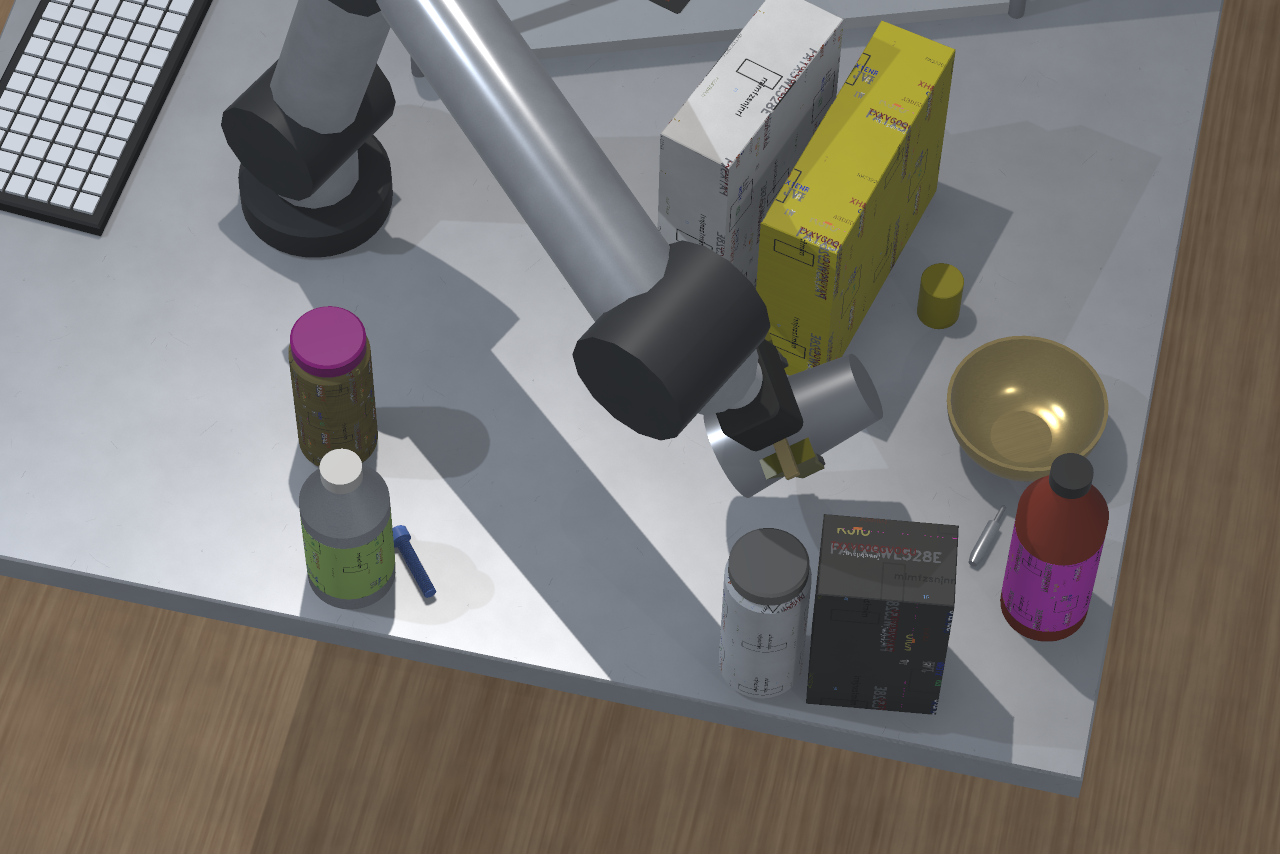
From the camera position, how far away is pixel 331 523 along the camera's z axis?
103.11 inches

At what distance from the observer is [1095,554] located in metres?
2.616

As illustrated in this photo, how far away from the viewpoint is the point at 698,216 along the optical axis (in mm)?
2717

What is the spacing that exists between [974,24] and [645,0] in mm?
270

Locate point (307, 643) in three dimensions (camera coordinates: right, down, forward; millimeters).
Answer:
(-337, 220, 3732)

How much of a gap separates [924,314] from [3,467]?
71.2 centimetres

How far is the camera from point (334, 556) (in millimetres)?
2645

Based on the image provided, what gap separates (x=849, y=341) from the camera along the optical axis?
2.837 metres

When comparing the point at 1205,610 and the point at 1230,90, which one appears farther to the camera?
the point at 1230,90

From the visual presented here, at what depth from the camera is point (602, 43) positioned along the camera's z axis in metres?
2.981

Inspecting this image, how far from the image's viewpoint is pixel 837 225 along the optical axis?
8.790 feet

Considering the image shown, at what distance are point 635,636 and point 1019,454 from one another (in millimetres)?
331

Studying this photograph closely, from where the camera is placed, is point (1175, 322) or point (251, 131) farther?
point (1175, 322)

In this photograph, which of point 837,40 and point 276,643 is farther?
point 276,643

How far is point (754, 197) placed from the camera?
2.736 m

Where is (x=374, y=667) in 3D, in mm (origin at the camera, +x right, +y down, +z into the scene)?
(-268, 243, 3718)

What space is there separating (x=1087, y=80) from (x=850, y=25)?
198 mm
